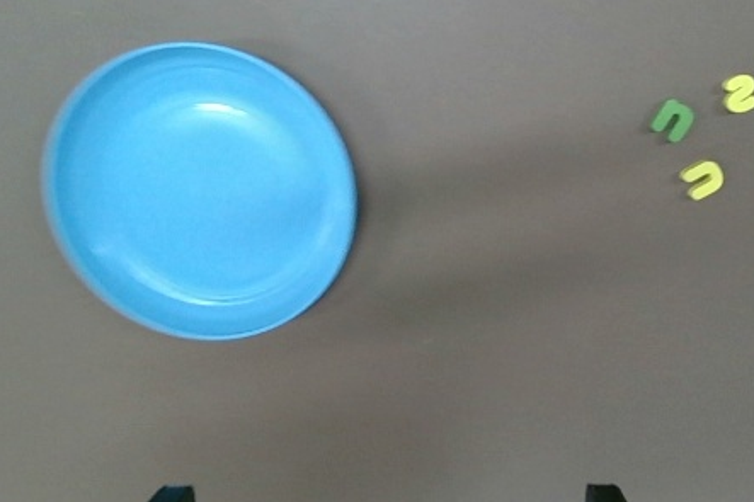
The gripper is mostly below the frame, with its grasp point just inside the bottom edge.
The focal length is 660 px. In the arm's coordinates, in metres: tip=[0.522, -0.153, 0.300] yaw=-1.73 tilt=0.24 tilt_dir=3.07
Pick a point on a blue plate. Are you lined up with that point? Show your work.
Blue plate: at (199, 191)
Going straight down, the gripper lands at: (408, 197)
Offset right in the image ≈ -0.140 m
Offset up in the image ≈ 0.010 m
Image right, in the arm's axes = (cos(yaw), sin(yaw)) = (cos(-1.73), sin(-1.73)) = (-0.159, -0.987)
Image up, in the arm's axes = (-sin(yaw), cos(yaw)) = (0.987, -0.159)
Move = offset right × image right + offset up × image up = -0.140 × (-0.159, -0.987) + 0.010 × (0.987, -0.159) = (0.032, 0.137) m
Target = tip + move = (0.522, -0.153) + (0.032, 0.137) = (0.554, -0.016) m
Length of the move = √(0.032² + 0.137²) = 0.141 m
Lined up (within 0.02 m)? 0.141 ≥ 0.02, so no
